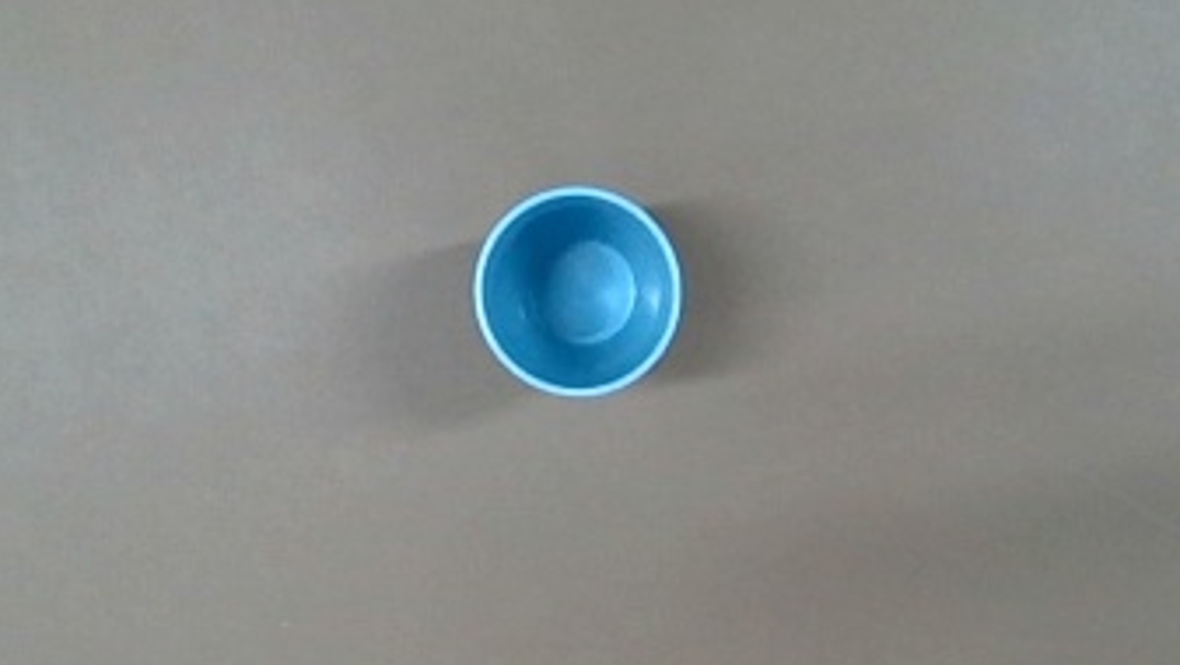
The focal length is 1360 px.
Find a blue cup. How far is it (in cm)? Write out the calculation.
Position in the image: (582, 292)
Edges: (474, 290), (681, 290)
Size in pixels = 681 - 474 = 207 px
True size ~ 8.5 cm
Distance = focal length * true size / size in pixels = 1360 * 8.5 / 207 = 55.8 cm
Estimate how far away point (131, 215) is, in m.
0.604
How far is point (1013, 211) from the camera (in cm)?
61.2
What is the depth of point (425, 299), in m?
0.611
